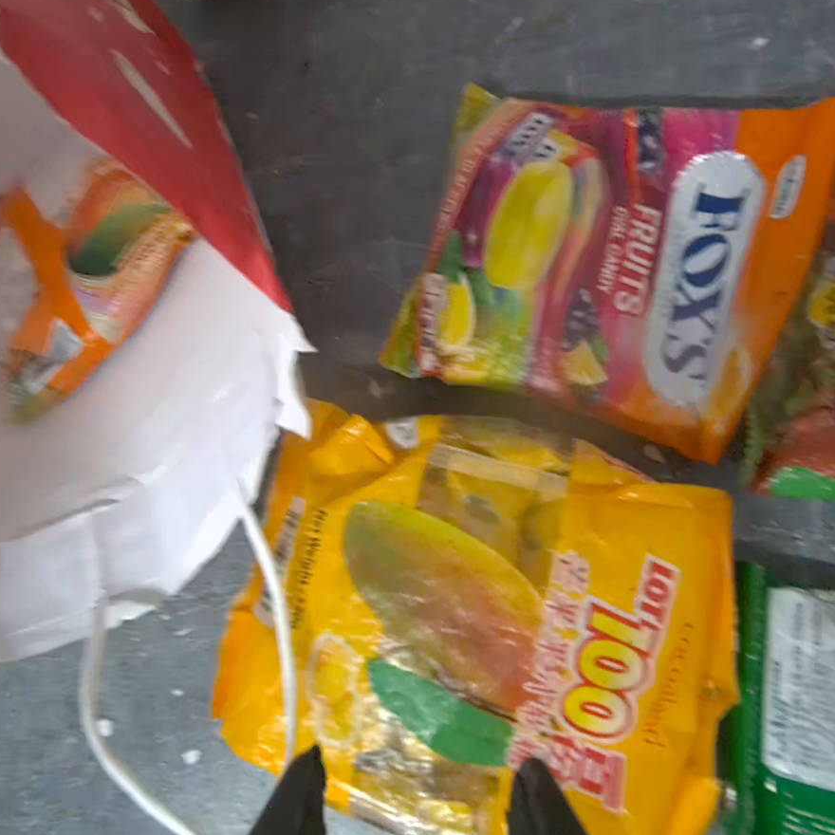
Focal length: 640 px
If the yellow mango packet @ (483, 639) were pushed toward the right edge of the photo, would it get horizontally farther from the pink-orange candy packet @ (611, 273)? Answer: no
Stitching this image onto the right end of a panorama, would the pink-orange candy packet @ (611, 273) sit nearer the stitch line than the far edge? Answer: no
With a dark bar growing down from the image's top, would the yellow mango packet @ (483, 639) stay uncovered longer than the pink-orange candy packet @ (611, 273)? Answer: yes
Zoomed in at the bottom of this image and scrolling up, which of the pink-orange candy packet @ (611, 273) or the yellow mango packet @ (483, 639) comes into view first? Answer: the yellow mango packet
